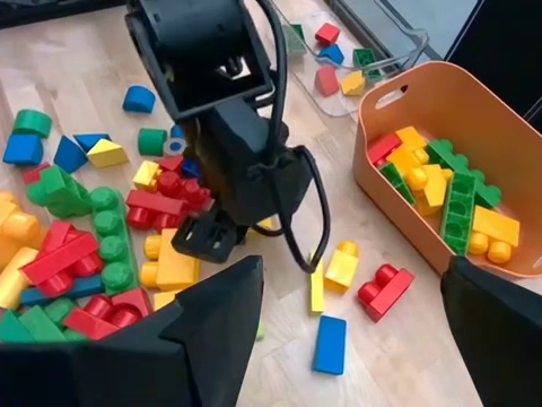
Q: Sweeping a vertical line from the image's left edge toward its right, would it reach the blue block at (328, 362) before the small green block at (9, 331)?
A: no
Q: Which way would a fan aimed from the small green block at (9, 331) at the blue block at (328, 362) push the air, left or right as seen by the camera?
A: right
